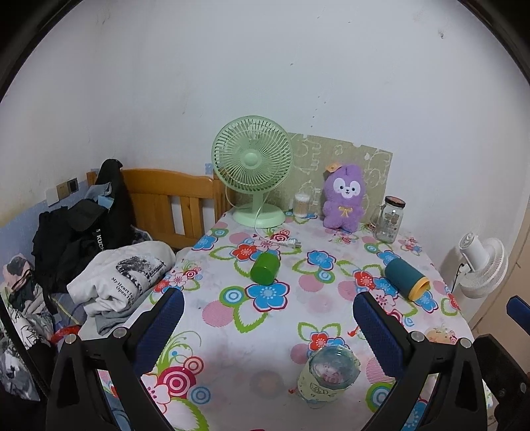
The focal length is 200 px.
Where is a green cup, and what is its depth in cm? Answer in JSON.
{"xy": [264, 267], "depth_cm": 38.5}
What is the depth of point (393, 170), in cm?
61.8
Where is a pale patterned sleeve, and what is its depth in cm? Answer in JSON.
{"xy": [317, 390], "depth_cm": 17.4}
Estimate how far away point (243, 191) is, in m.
0.564
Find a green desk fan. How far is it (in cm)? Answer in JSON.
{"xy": [253, 169], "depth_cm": 50.8}
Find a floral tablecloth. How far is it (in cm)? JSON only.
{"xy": [231, 331], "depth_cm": 30.2}
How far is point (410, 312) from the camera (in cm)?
32.8
